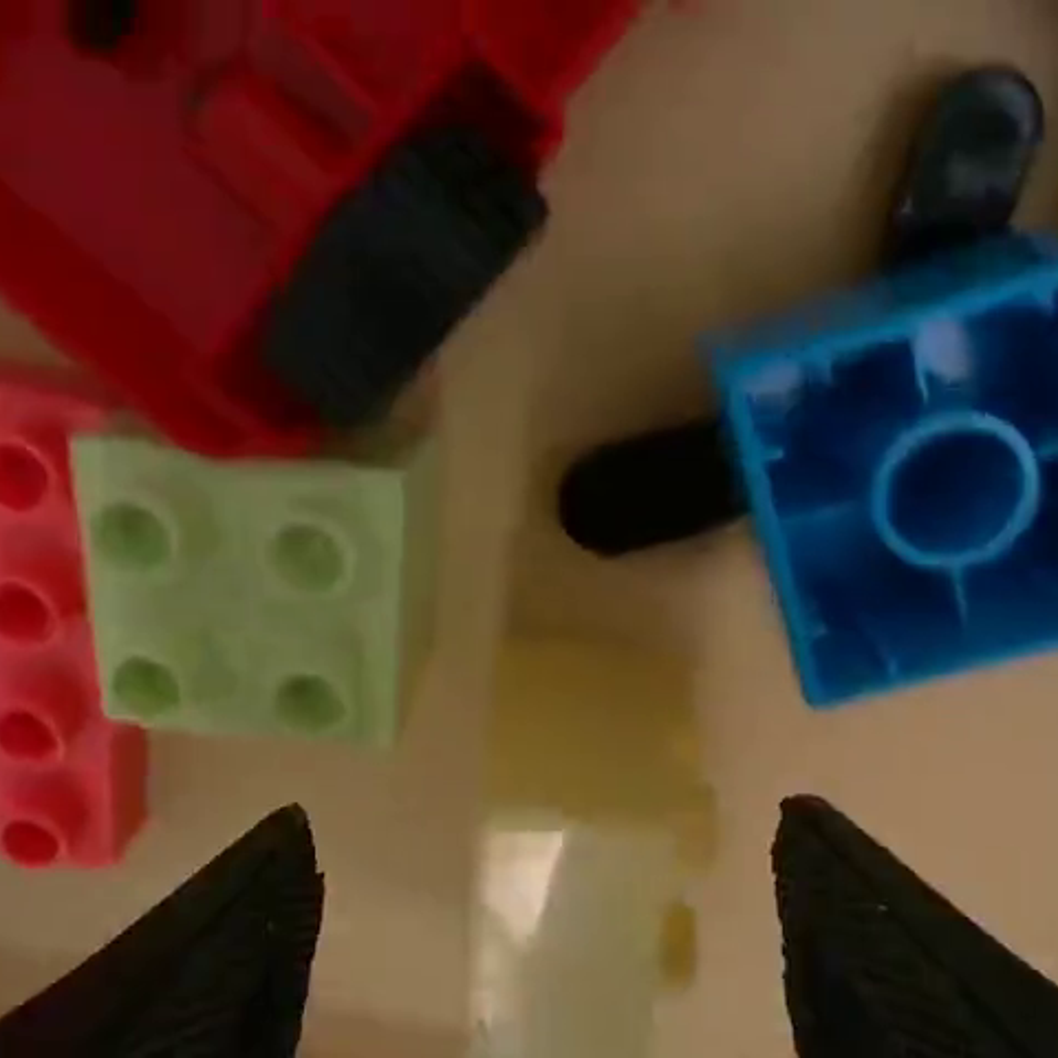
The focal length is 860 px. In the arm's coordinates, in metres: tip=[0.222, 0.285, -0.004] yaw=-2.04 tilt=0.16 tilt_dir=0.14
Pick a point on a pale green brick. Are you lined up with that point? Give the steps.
Pale green brick: at (243, 585)
Where the gripper would land: (550, 849)
Offset right in the picture ≈ -0.031 m
Offset up in the picture ≈ 0.030 m
Picture right, in the arm's axes = (cos(yaw), sin(yaw)) = (cos(-2.04), sin(-2.04)) = (-0.452, -0.892)
Picture up, in the arm's axes = (-sin(yaw), cos(yaw)) = (0.892, -0.452)
Move = offset right · picture right + offset up · picture up = -0.031 · (-0.452, -0.892) + 0.030 · (0.892, -0.452) = (0.041, 0.014) m
New position = tip + move = (0.222, 0.285) + (0.041, 0.014) = (0.263, 0.299) m
Distance to move = √(0.041² + 0.014²) = 0.043 m
Lined up (within 0.02 m)? 0.043 ≥ 0.02, so no
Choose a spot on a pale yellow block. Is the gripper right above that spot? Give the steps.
Pale yellow block: at (596, 741)
Where the gripper would land: (550, 849)
Offset right in the picture ≈ 0.004 m
Offset up in the picture ≈ 0.013 m
Picture right, in the arm's axes = (cos(yaw), sin(yaw)) = (cos(-2.04), sin(-2.04)) = (-0.452, -0.892)
Picture up, in the arm's axes = (-sin(yaw), cos(yaw)) = (0.892, -0.452)
Move = offset right · picture right + offset up · picture up = 0.004 · (-0.452, -0.892) + 0.013 · (0.892, -0.452) = (0.010, -0.009) m
New position = tip + move = (0.222, 0.285) + (0.010, -0.009) = (0.232, 0.276) m
Distance to move = √(0.010² + (-0.009)²) = 0.013 m
Lined up (within 0.02 m)? 0.013 < 0.02, so yes
